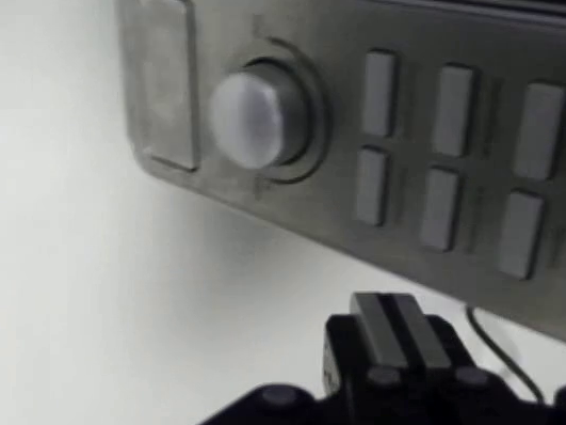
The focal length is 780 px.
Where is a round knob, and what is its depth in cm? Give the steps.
Pixel: (257, 108)
Edges: (237, 72), (283, 163)
Size in the image = √((283 − 237)² + (163 − 72)²) = 102 px
Physical size ≈ 2.9 cm
Depth = focal length × physical size / size in the image = 780 × 2.9 / 102 = 22.2 cm
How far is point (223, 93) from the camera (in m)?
0.228
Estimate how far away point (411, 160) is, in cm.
20.0
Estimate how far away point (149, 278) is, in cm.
32.8
